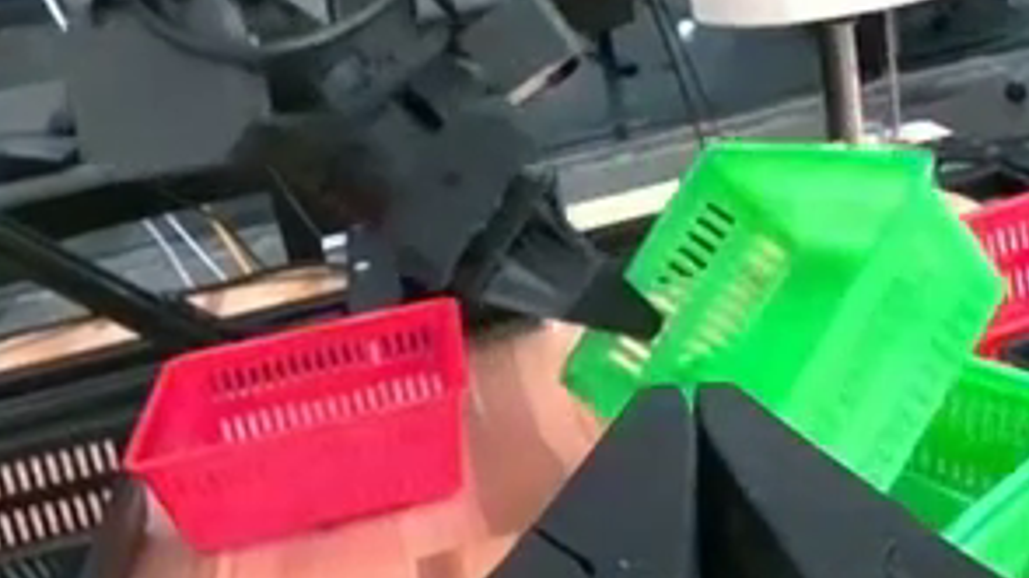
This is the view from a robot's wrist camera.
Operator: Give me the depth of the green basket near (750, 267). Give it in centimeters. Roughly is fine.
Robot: approx. 42 centimeters
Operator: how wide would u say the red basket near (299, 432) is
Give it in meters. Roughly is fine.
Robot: approx. 0.15 meters
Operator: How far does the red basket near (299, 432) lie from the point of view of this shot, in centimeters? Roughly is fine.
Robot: approx. 49 centimeters
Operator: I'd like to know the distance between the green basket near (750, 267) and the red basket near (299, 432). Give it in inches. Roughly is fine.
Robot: approx. 8 inches
